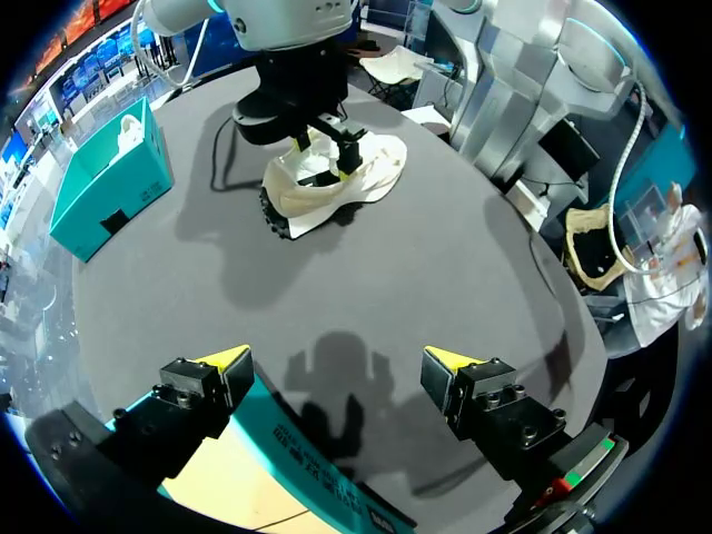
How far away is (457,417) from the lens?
0.068 m

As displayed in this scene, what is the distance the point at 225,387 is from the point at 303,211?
28.8 cm

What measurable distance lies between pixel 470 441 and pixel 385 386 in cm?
17.5

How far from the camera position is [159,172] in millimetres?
325

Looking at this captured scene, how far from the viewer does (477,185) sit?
0.456 metres

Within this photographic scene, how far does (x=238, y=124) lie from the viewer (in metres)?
0.164

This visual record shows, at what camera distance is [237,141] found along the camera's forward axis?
441mm

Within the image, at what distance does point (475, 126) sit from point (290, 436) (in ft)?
3.087

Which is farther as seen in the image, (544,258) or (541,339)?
(544,258)

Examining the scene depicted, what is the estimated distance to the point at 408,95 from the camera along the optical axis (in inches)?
68.60

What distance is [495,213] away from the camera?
42.8cm

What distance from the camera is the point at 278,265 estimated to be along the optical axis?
33.4 cm

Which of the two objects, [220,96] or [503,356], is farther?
[220,96]

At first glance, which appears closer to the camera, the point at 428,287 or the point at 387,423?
the point at 387,423

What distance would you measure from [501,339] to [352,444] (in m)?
0.281

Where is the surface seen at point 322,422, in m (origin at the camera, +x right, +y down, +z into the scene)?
(-0.034, 0.198, 0.251)

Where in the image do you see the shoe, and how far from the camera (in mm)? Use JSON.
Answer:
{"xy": [335, 184], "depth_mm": 313}

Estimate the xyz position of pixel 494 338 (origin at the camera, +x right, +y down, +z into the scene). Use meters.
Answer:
(0.237, 0.118, 0.317)
